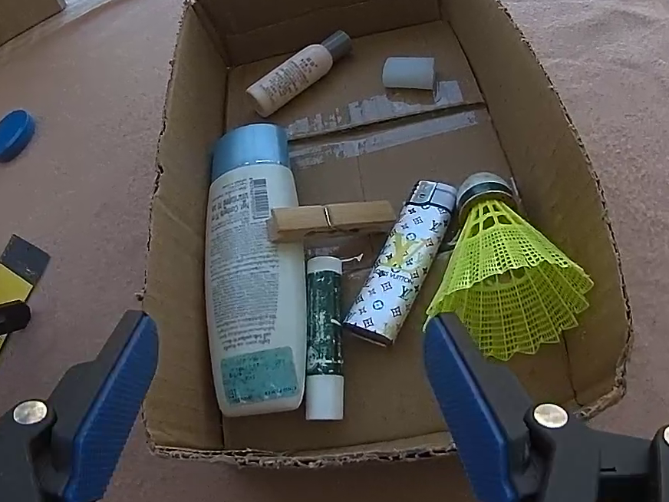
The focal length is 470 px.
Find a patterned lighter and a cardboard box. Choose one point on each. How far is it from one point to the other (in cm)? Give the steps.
Patterned lighter: at (400, 269), depth: about 19.5 cm
Cardboard box: at (171, 200), depth: about 20.9 cm
Gap across the image: about 10.4 cm
Depth gap = 20.9 - 19.5 = 1.4 cm
Straight-line distance = sqrt(gap across the image^2 + depth gap^2) = sqrt(10.4^2 + 1.4^2) = 10.5 cm
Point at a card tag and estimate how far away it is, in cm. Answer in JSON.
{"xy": [9, 275], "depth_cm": 28.7}
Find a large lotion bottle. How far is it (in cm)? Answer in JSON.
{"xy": [251, 275], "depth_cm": 19.8}
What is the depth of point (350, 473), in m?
0.174
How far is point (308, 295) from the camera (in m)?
0.199
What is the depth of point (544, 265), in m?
0.151
